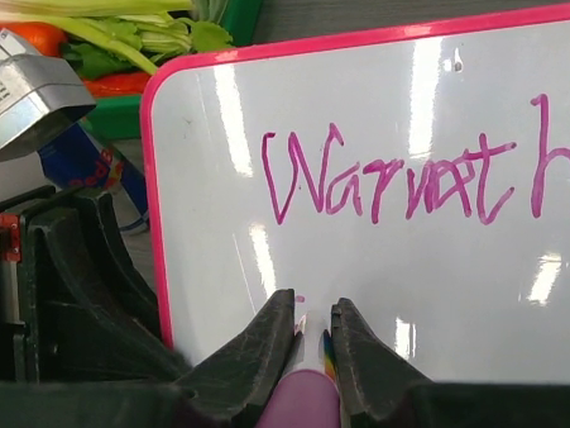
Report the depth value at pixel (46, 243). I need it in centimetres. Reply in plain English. I'd say 20.4 centimetres.
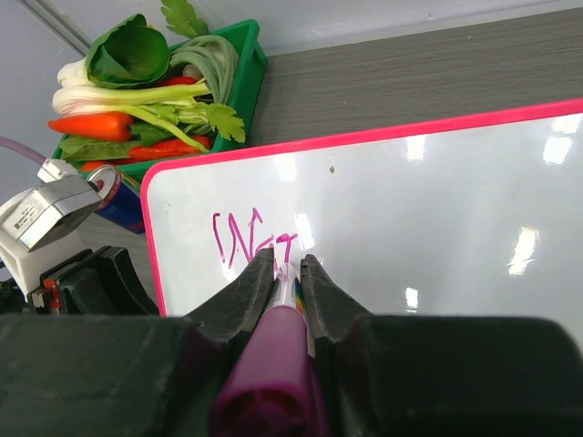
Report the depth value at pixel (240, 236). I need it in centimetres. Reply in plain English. I'd say 21.6 centimetres.
